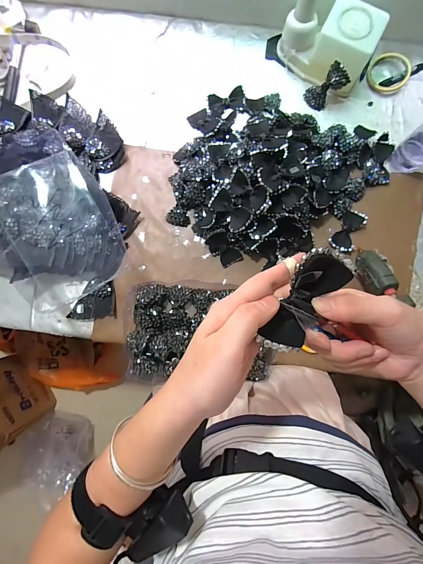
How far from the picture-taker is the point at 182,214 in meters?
0.65

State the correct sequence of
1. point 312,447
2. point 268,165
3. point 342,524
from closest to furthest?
point 342,524 < point 312,447 < point 268,165

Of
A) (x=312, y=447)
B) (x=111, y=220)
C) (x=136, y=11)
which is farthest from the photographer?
(x=136, y=11)

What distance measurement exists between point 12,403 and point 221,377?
1271 millimetres

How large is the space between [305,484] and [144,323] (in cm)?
41.1

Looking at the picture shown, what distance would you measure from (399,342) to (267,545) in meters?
0.21

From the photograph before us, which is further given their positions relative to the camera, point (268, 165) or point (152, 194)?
point (152, 194)

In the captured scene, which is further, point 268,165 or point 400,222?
point 400,222

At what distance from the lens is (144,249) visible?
2.169 feet

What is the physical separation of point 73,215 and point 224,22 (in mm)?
603

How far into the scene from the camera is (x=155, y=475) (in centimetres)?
24.1

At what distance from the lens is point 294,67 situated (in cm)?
68.2

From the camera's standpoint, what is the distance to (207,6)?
0.69 m

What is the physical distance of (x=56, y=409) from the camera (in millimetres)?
1328

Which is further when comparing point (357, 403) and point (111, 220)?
point (357, 403)

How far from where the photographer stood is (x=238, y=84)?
68.7 cm

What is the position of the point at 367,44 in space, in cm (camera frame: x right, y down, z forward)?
(31.2, -47.4, 57.7)

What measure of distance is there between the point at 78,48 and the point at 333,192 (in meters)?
0.68

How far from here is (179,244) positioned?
66.1 centimetres

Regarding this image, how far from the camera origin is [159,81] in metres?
0.69

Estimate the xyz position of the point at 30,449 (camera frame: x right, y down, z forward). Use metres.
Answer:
(-0.779, 0.719, 1.240)

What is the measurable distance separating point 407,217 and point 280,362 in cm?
43.5

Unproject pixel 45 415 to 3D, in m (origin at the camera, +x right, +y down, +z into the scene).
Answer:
(-0.738, 0.594, 1.282)
